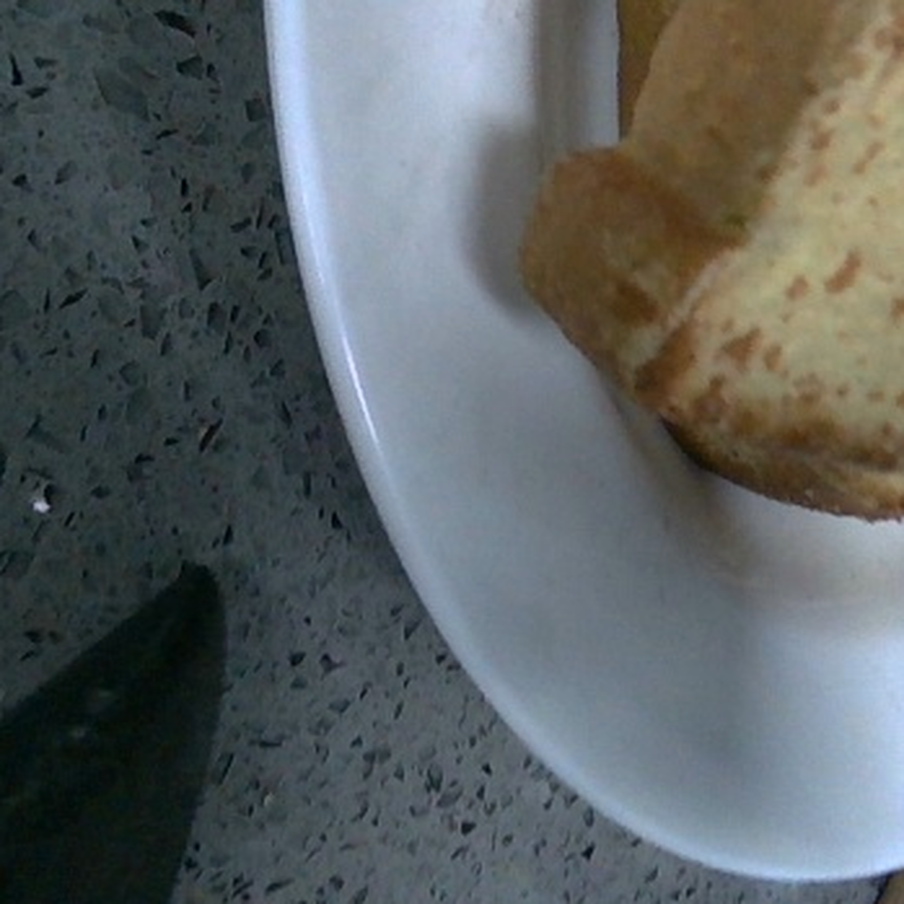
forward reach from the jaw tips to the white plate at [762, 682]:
0.7 centimetres
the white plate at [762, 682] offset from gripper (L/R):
right by 1.8 centimetres
